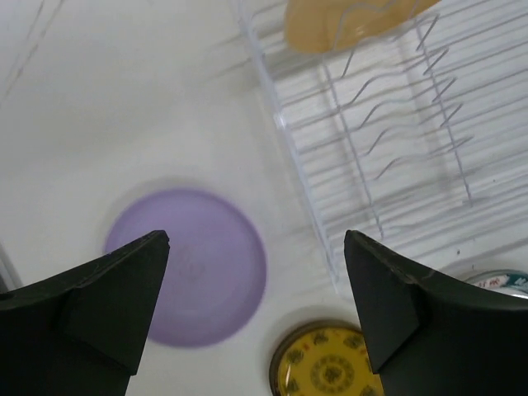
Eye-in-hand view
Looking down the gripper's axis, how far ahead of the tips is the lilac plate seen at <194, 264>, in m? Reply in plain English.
The lilac plate seen at <194, 264> lies ahead of the gripper tips, along the gripper axis, by 0.113 meters.
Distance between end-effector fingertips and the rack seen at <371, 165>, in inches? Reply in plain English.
Right now, the rack seen at <371, 165> is 11.1 inches from the gripper tips.
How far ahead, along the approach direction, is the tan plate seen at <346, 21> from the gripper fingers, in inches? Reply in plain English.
Along the tool axis, the tan plate seen at <346, 21> sits beyond the tool tip by 9.3 inches.
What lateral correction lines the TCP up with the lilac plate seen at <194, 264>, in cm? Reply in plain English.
The left/right gap between the gripper fingers and the lilac plate seen at <194, 264> measures 8.4 centimeters left.
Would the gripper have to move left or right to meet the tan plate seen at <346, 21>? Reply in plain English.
Relative to the gripper, the tan plate seen at <346, 21> is on the right.
